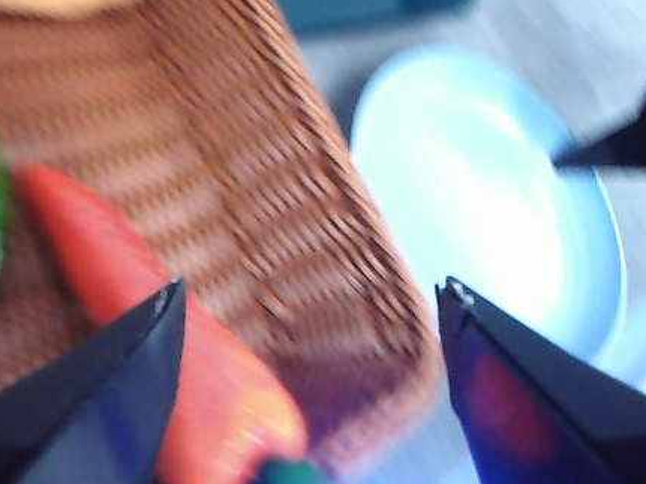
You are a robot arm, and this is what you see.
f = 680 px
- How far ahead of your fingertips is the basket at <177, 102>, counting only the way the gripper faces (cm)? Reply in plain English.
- The fingertips would draw even with the basket at <177, 102> after a forward move of 18.8 cm.
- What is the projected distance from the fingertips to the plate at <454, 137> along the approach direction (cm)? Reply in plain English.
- Along where the gripper points, the separation between its tips and the plate at <454, 137> is 28.8 cm.
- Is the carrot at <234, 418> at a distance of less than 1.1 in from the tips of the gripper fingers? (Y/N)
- N
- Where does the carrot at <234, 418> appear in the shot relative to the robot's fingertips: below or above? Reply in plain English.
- The carrot at <234, 418> appears below the robot's fingertips in the shot.
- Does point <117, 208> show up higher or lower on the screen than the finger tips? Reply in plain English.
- In the image, point <117, 208> appears higher than the finger tips.
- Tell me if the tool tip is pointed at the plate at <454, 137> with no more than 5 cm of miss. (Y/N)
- N
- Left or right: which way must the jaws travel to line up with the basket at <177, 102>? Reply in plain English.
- The lateral correction needed for the basket at <177, 102> is to the left.
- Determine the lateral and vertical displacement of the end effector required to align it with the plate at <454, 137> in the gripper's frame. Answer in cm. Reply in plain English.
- The sideways and vertical offset from the gripper's axis to the plate at <454, 137> is 8.8 cm to the right and 6.0 cm down.
